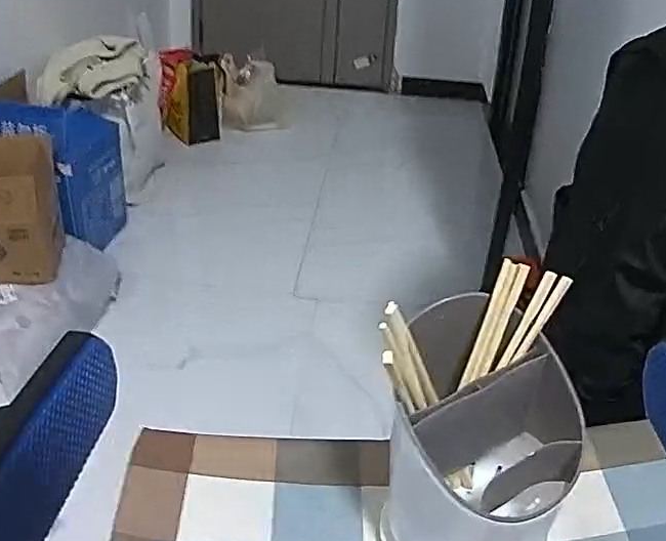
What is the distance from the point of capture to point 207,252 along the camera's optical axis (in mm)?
1473

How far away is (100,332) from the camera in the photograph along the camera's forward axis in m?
1.199

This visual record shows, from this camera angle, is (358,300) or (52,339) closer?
(52,339)

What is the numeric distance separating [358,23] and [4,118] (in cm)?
162.9

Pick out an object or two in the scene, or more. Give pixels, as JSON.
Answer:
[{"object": "utensil holder", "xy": [481, 476]}]

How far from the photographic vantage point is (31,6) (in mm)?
1361

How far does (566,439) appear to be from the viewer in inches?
14.21

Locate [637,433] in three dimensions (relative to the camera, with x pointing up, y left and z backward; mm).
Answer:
(-149, -255, -485)

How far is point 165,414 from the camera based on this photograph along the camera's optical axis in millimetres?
1044

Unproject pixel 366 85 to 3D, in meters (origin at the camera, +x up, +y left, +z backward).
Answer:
(0.772, -0.137, -2.564)

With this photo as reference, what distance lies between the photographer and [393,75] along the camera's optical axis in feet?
8.268

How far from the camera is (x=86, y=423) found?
99 millimetres

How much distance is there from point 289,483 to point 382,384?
70.4 cm

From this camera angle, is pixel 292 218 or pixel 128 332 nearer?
pixel 128 332

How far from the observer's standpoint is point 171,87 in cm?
189.5

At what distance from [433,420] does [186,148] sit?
5.780 feet

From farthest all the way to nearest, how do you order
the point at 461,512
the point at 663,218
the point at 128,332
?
the point at 128,332 > the point at 663,218 > the point at 461,512

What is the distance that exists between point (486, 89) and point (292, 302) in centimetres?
156.2
